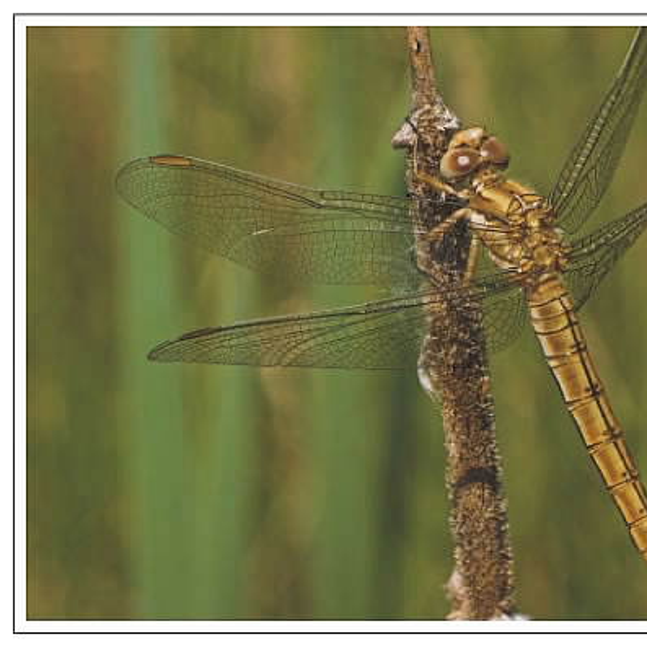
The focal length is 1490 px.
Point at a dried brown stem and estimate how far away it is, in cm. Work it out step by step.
Pixel: (457, 365)
Endpoints: (413, 28), (491, 615)
Size in pixels = sqrt((491 - 413)^2 + (615 - 28)^2) = 592 px
Physical size ≈ 4.4 cm
Distance = focal length * physical size / size in pixels = 1490 * 4.4 / 592 = 11.1 cm
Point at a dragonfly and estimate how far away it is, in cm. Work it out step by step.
Pixel: (390, 263)
Endpoints: (121, 194), (595, 287)
Size in pixels = sqrt((595 - 121)^2 + (287 - 194)^2) = 483 px
Physical size ≈ 4.4 cm
Distance = focal length * physical size / size in pixels = 1490 * 4.4 / 483 = 13.6 cm
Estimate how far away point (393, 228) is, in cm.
13.1
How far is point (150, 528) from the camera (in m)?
0.127
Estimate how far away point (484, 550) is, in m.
0.111
